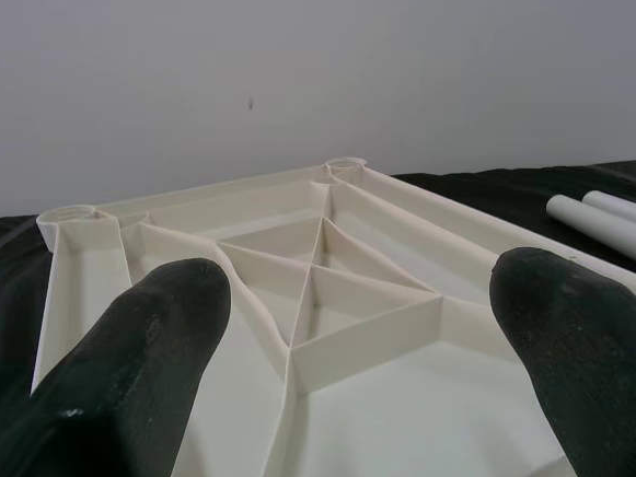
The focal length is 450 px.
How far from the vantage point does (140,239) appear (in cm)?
40.1

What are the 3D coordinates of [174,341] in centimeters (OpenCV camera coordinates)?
(-2.4, 1.7, 7.4)

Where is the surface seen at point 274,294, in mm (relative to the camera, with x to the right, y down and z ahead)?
(-31, 40, 313)

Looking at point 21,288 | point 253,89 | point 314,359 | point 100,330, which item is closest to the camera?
point 100,330

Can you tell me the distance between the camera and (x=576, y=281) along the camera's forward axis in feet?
0.25

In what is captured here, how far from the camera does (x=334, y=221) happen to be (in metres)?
0.47

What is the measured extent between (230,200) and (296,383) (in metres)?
0.28

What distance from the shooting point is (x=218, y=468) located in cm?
18.4

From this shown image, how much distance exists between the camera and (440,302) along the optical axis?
28.0 cm

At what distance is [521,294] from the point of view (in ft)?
0.29

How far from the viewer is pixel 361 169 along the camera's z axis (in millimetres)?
539

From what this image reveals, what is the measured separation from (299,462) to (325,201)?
30.8cm

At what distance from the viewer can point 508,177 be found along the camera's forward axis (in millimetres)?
591

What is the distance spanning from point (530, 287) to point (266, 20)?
0.53 metres

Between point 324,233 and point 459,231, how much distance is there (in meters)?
0.12

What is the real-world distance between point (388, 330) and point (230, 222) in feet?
0.82

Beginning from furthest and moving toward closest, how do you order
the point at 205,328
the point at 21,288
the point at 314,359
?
the point at 21,288 > the point at 314,359 > the point at 205,328

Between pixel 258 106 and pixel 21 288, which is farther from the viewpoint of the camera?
pixel 258 106

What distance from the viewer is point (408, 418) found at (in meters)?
0.21

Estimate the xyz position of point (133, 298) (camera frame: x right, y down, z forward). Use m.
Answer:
(-0.031, 0.010, 0.075)

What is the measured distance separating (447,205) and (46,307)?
330mm

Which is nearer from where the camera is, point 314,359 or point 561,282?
point 561,282

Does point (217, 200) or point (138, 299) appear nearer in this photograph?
point (138, 299)
